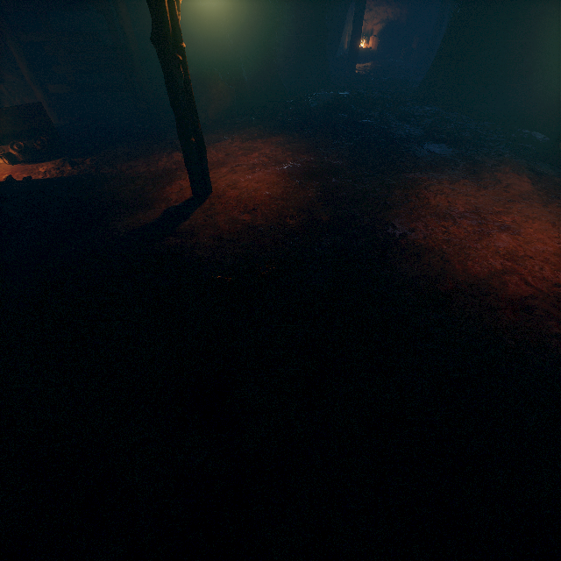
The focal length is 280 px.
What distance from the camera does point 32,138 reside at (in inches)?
321

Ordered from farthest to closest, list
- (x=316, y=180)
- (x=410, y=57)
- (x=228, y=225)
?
(x=410, y=57) → (x=316, y=180) → (x=228, y=225)

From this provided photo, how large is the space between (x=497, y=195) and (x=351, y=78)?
1157 cm

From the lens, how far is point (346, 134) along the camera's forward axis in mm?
9672

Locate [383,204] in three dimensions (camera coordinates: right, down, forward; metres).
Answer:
(2.46, -1.81, 6.71)

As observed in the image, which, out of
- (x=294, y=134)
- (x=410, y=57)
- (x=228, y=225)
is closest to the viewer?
(x=228, y=225)

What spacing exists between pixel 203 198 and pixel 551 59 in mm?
13132

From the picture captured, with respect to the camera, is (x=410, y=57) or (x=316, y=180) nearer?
(x=316, y=180)

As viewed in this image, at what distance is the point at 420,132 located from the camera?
10000 mm

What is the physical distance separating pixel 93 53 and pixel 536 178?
13870mm

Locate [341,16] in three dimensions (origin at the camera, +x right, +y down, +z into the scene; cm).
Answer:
(296, -1283, 1362)

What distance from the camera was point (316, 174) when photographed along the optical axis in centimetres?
782

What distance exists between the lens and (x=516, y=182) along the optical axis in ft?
24.6

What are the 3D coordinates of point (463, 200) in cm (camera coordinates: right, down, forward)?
(456, -200, 699)

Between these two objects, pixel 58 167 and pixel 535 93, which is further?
pixel 535 93

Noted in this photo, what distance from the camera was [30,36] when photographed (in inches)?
338

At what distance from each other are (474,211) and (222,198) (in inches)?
241

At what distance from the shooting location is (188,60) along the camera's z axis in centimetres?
1044

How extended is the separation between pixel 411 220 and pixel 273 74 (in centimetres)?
966

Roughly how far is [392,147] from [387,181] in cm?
217

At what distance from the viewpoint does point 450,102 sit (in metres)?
11.5

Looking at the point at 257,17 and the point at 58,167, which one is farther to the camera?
the point at 257,17

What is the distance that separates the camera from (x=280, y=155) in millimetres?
8617
